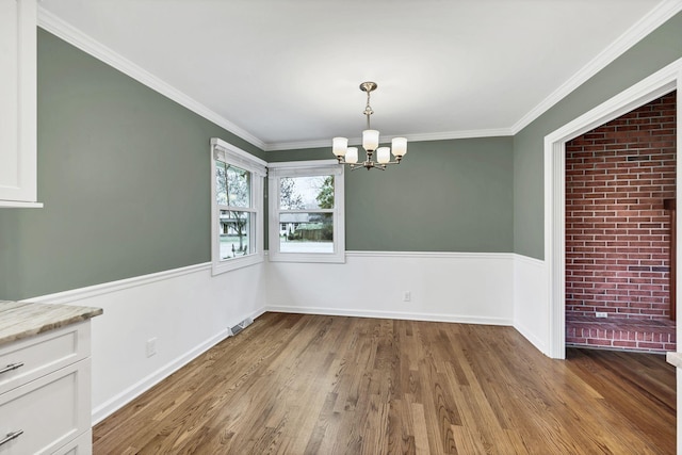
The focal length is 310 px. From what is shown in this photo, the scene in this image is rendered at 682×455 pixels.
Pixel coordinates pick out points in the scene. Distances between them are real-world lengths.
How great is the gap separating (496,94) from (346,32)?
5.36ft

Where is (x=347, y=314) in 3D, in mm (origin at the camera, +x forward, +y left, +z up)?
(4227, -96, -1208)

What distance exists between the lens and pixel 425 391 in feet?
7.57

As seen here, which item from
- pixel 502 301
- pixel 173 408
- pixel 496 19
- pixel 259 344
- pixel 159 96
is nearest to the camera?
pixel 496 19

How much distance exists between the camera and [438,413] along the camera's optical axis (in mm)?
2035

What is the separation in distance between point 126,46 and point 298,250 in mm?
2969

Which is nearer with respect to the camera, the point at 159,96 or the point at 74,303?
the point at 74,303

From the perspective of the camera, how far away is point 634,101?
1.93 metres

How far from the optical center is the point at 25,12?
53.2 inches

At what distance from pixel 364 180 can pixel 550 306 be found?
252 centimetres

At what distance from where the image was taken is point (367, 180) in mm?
4176

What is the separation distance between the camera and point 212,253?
10.5 ft

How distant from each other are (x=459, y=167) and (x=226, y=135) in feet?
9.48

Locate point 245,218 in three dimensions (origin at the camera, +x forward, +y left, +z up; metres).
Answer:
(4.11, 1.28, 0.11)

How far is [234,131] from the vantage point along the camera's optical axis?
3633 mm

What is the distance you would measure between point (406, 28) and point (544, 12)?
2.43 ft

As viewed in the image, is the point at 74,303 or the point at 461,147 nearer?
the point at 74,303

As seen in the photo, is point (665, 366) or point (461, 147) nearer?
point (665, 366)

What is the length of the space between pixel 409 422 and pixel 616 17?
2.69 metres

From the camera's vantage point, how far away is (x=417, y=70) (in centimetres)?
233

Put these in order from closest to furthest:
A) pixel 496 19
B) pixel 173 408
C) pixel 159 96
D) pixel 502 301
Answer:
1. pixel 496 19
2. pixel 173 408
3. pixel 159 96
4. pixel 502 301

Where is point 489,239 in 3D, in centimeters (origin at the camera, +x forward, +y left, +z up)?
(389, -189, -15)

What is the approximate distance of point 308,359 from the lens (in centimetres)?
288
